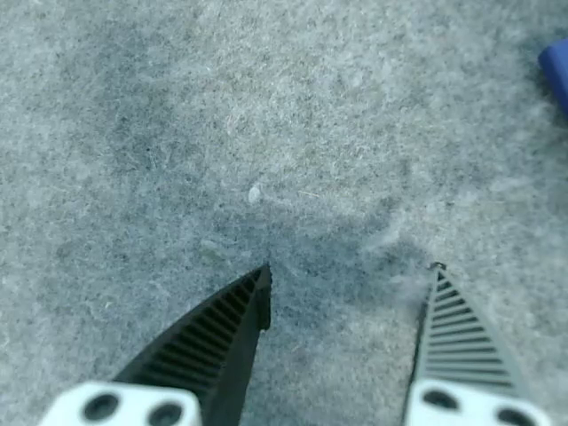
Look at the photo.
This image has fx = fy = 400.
### From the camera's viewpoint, is the surface at x=178, y=401 closer in than the surface at x=4, y=318? True or false?
true

### Depth estimate for the surface at x=378, y=36, please. I need it in centimeters.
14.5

### Taking depth into account, what's the distance between the surface at x=470, y=64 and the surface at x=4, y=318, in centimeters?
20.2

### Along the viewing direction, how far away is the surface at x=163, y=66, in centimeters?
16.3

### Camera distance of the surface at x=426, y=241, in centimeters?
13.3

